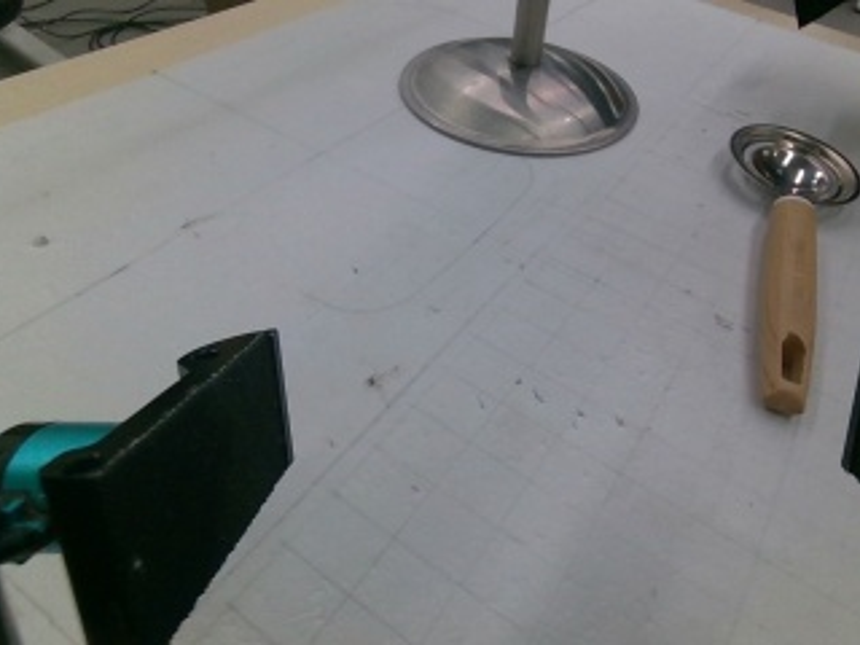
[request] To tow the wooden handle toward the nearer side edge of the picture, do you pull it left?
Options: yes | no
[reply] no
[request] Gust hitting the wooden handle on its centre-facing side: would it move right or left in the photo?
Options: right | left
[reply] right
